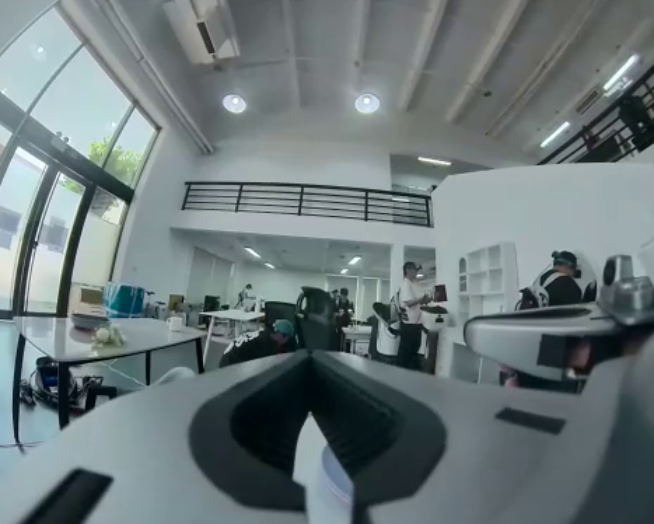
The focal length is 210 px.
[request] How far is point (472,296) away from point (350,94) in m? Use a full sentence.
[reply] From point (472,296) to point (350,94) it is 5.40 meters.
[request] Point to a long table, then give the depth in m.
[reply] (129,339), 0.83 meters
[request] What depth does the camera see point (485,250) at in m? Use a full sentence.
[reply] The estimated depth of point (485,250) from the camera is 2.64 meters.
